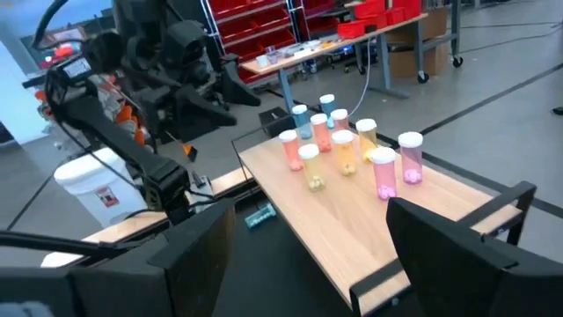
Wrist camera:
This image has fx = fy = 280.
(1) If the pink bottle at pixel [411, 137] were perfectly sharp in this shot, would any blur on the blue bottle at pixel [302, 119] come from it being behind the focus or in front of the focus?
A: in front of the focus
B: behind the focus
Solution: B
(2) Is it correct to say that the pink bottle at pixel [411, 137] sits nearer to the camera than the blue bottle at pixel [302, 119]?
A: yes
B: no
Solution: A
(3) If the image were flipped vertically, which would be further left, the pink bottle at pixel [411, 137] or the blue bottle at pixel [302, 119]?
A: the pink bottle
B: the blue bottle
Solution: B
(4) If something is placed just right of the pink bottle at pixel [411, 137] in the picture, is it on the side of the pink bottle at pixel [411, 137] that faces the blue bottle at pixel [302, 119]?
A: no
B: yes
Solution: A
